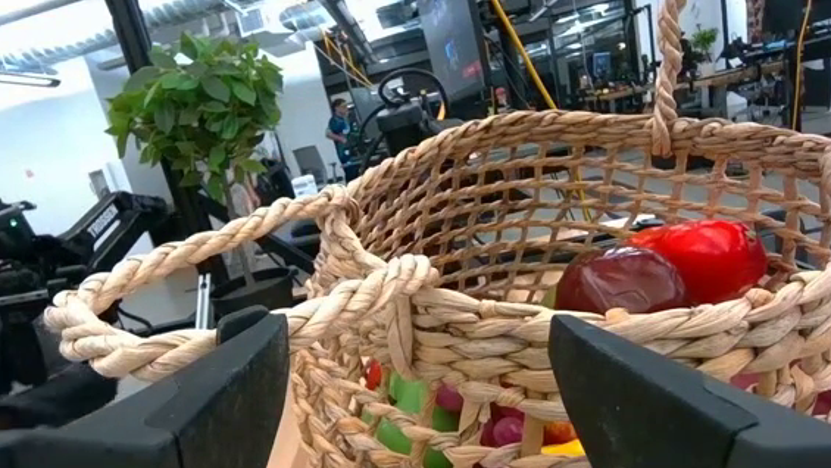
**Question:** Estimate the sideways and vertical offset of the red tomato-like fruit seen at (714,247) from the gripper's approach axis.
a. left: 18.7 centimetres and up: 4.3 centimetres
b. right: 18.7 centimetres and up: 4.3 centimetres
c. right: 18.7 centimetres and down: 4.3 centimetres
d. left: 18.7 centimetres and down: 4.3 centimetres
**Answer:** c.

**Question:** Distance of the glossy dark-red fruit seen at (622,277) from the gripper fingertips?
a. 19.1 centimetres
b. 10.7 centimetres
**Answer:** a.

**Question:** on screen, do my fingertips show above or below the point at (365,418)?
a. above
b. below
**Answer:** a.

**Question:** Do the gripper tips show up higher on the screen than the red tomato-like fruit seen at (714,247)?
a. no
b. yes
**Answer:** a.

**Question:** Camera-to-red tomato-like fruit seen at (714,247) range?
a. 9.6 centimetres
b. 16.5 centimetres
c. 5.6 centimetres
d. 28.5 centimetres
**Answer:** d.

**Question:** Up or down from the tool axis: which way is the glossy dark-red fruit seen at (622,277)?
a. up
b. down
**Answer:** b.

